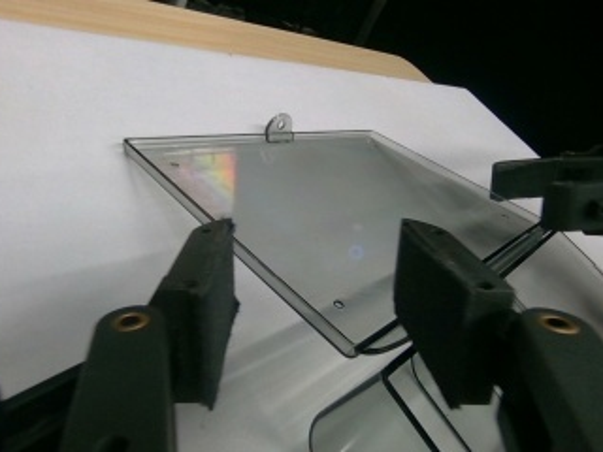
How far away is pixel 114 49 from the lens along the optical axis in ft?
0.673

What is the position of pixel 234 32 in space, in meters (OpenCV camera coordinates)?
(-0.059, -0.168, 0.352)

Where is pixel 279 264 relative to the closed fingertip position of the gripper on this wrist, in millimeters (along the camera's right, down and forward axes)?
(-13, 8, 54)

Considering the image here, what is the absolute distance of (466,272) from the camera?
7.5 centimetres

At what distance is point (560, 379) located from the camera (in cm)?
5.3

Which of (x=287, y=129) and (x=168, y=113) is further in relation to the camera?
(x=287, y=129)

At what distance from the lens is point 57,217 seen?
13.0 cm

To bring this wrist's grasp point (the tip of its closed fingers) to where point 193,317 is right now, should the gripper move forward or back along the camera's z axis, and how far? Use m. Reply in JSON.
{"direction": "back", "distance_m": 0.043}

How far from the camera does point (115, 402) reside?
0.050 metres

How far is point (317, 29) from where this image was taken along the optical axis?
253.8 cm

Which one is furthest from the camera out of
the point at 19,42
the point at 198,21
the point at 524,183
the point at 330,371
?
the point at 198,21

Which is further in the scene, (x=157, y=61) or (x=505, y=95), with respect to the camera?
(x=505, y=95)

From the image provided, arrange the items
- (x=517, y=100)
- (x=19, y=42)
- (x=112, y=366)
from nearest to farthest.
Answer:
(x=112, y=366) → (x=19, y=42) → (x=517, y=100)

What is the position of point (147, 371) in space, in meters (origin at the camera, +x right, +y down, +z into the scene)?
(-0.021, 0.020, 0.055)

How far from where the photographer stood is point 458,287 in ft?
0.237

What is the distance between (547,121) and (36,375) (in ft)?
3.861

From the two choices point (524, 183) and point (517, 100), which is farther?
point (517, 100)

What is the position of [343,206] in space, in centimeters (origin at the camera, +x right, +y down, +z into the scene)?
(2.2, -1.0, 21.9)

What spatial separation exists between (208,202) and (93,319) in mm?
69

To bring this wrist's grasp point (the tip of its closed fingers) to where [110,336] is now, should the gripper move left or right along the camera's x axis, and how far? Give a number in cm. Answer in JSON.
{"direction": "left", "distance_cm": 3.3}

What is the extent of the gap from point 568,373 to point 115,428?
0.185 feet

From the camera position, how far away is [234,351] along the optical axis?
0.436 feet

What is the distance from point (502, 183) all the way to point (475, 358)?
0.712 ft

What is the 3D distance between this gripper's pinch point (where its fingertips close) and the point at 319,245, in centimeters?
7.5

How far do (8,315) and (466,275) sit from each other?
113 millimetres

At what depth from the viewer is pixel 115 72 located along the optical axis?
0.194 m
